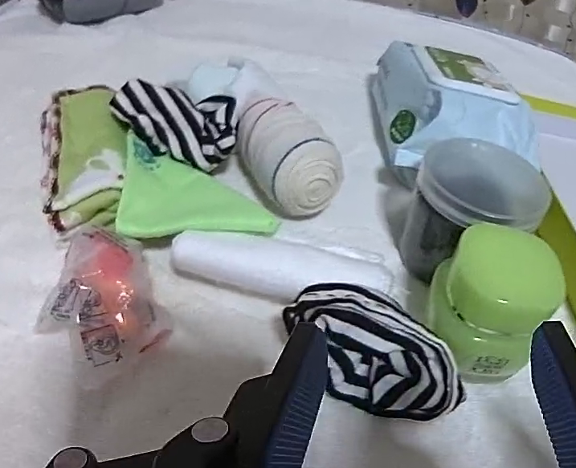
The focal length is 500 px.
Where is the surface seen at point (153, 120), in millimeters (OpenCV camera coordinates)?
(-75, -59, 258)

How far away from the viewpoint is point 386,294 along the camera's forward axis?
221mm

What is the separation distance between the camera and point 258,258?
0.736 ft

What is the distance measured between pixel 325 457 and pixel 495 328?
85 millimetres

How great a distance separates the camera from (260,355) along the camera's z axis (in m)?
0.21

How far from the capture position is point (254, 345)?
0.717ft

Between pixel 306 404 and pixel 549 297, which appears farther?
pixel 549 297

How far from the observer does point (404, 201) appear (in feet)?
1.00

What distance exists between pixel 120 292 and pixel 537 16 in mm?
853

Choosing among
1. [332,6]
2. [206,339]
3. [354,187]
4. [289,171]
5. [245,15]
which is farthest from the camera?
[332,6]

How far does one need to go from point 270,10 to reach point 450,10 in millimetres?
370

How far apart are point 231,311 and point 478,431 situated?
0.12 meters

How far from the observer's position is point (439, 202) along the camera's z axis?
22.3 cm

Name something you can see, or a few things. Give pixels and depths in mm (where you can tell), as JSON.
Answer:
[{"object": "green-lidded jar", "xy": [500, 295], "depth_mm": 176}, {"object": "white roll", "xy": [267, 262], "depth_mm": 223}, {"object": "wipes packet", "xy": [452, 102], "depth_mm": 275}, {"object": "cream rolled sock", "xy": [292, 162], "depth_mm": 251}, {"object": "clear lid", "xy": [476, 198]}, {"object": "green cloth", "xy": [179, 198], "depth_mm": 245}]

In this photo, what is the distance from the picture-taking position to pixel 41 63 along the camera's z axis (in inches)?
15.27

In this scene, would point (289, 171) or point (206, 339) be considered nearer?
point (206, 339)

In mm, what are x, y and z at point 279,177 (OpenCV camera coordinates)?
(-4, -28, 254)

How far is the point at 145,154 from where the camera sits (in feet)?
0.84
